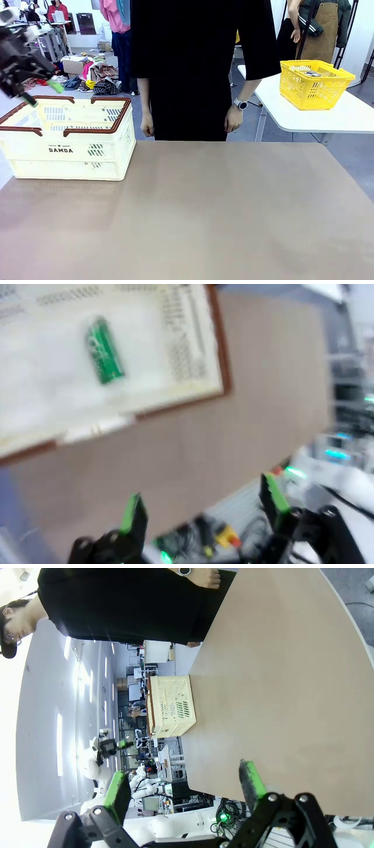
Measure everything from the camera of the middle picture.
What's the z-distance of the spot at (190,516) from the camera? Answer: Its depth is about 50.5 cm.
